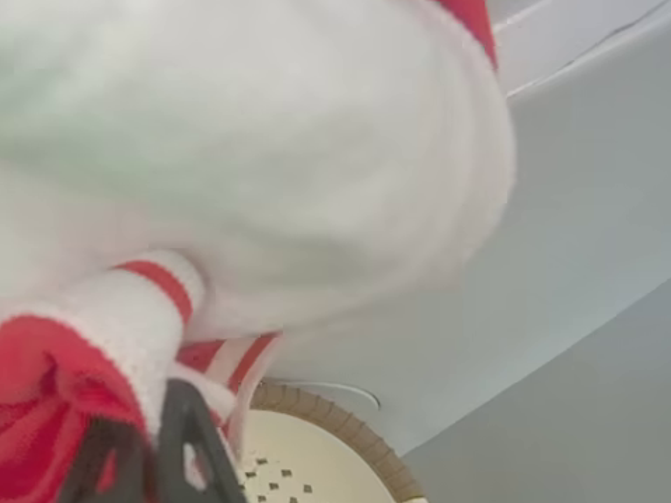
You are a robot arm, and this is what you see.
what's the real distance the spot at column 535, row 272 to the spot at column 439, row 341 Answer: 59 millimeters
Please report the distance between the lens and the spot at column 489, row 286. Answer: 287 millimeters
So how far away from us is the spot at column 572, row 234 in this picture? Answer: 265 millimeters
Judging by depth only, is the spot at column 427, row 341 nearer to the viewer than the spot at column 653, row 9? True or false? Answer: False
Estimate the camera's range to the spot at column 535, row 272. Answer: 282 millimeters
